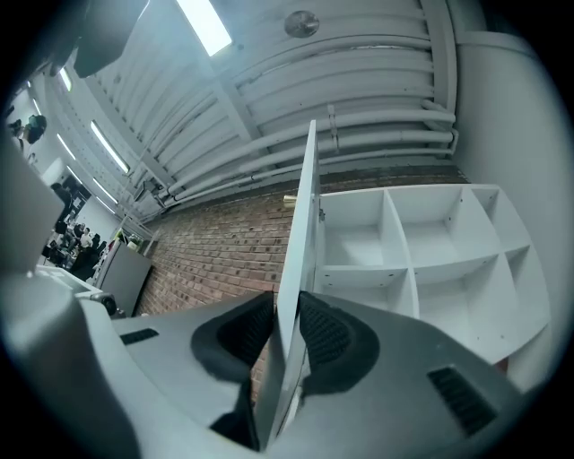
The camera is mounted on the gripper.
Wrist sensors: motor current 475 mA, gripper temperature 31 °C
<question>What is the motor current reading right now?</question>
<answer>475 mA</answer>
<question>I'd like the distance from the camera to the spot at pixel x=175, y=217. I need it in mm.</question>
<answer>Around 1915 mm.</answer>
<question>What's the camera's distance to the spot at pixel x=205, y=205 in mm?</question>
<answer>Around 1639 mm.</answer>
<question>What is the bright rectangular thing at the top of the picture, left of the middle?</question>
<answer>It's a lit ceiling light.</answer>
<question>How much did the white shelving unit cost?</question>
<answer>Can't tell from the photo.</answer>
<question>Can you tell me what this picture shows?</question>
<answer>A wide-angle view from a gripper holding the edge of a white panel beside an empty white shelving unit, in a room with a brick wall, a white ceiling with pipes, and an office area off to the left.</answer>
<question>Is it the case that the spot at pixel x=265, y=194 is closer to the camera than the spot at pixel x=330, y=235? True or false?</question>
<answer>False.</answer>
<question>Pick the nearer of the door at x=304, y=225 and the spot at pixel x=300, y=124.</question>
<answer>The door at x=304, y=225.</answer>
